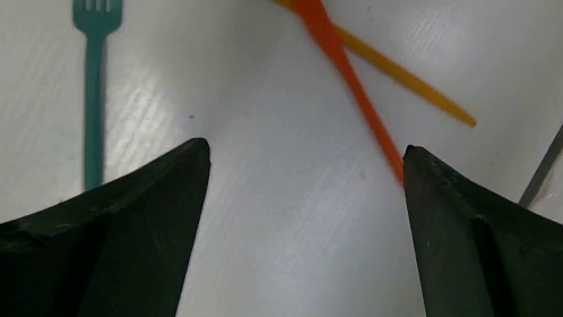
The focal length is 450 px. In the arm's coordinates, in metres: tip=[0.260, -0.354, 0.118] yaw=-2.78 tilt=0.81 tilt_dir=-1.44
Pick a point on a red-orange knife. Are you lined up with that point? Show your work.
Red-orange knife: pixel (365, 108)
Going straight down, the gripper lands at: (268, 113)
Error right in the picture ≈ 0.056 m
Error up in the picture ≈ 0.002 m
Picture right, in the arm's axes = (cos(yaw), sin(yaw)) = (cos(-2.78), sin(-2.78)) = (-0.935, -0.354)
Picture up, in the arm's axes = (-sin(yaw), cos(yaw)) = (0.354, -0.935)
Move = error right · picture right + error up · picture up = 0.056 · (-0.935, -0.354) + 0.002 · (0.354, -0.935) = (-0.052, -0.022) m
Goal = tip + move = (0.260, -0.354) + (-0.052, -0.022) = (0.208, -0.376) m
Length of the move = √((-0.052)² + (-0.022)²) = 0.056 m
Lined up (within 0.02 m)? 0.056 ≥ 0.02, so no
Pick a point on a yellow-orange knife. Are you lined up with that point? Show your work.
Yellow-orange knife: pixel (413, 88)
Going straight down, the gripper lands at: (268, 113)
Error right in the picture ≈ 0.088 m
Error up in the picture ≈ 0.014 m
Picture right, in the arm's axes = (cos(yaw), sin(yaw)) = (cos(-2.78), sin(-2.78)) = (-0.935, -0.354)
Picture up, in the arm's axes = (-sin(yaw), cos(yaw)) = (0.354, -0.935)
Move = error right · picture right + error up · picture up = 0.088 · (-0.935, -0.354) + 0.014 · (0.354, -0.935) = (-0.077, -0.044) m
Goal = tip + move = (0.260, -0.354) + (-0.077, -0.044) = (0.183, -0.398) m
Length of the move = √((-0.077)² + (-0.044)²) = 0.089 m
Lined up (within 0.02 m)? 0.089 ≥ 0.02, so no
